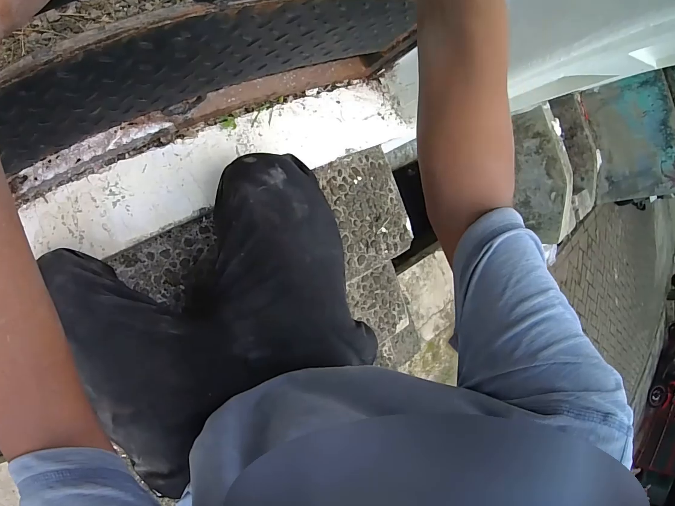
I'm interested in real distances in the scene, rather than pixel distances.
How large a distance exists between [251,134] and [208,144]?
0.079m

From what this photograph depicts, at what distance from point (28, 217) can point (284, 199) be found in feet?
1.312

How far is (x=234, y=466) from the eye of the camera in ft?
0.922

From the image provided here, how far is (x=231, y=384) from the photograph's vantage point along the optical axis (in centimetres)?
44.1

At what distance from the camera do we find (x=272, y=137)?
0.634 m

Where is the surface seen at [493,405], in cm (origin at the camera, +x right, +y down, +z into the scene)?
(11.8, 10.8, 23.8)

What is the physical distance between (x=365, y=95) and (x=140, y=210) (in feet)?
1.689

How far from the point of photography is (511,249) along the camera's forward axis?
264 mm

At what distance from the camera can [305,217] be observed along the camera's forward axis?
1.632 feet

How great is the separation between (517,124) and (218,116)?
67.22 inches

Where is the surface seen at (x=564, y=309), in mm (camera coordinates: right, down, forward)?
(178, 41, 245)

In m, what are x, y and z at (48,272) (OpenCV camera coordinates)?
(-0.346, 0.024, 0.348)

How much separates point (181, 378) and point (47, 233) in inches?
12.26

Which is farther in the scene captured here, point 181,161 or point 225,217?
point 181,161

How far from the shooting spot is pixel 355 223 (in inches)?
32.59

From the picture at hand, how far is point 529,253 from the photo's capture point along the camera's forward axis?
261 millimetres

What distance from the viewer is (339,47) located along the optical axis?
1.687ft

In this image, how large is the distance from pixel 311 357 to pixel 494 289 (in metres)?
0.308

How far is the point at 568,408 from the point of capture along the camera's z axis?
0.193 meters
